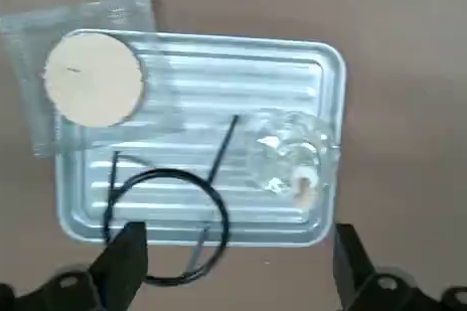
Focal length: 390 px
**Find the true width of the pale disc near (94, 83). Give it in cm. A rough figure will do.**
8

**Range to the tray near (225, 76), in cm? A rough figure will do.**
36

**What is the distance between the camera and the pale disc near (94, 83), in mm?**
343

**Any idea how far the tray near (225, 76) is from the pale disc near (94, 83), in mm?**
116

